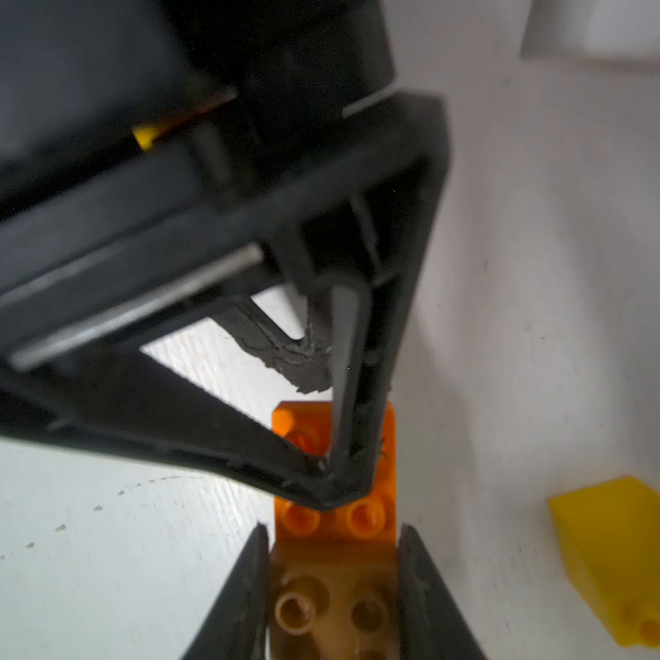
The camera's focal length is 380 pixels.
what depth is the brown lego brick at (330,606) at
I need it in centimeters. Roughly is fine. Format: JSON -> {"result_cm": 9}
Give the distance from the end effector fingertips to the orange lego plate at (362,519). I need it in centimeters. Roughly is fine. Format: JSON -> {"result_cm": 1}
